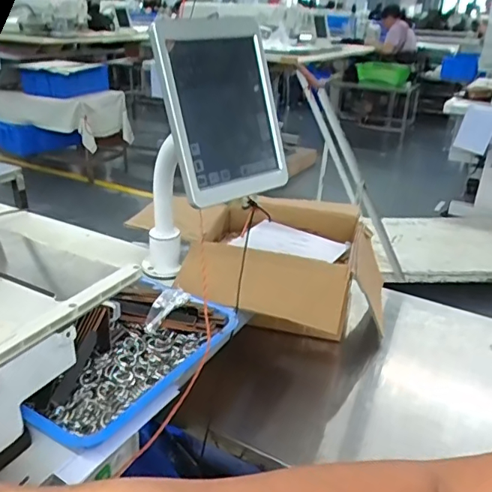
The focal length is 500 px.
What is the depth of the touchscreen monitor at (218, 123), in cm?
61.0
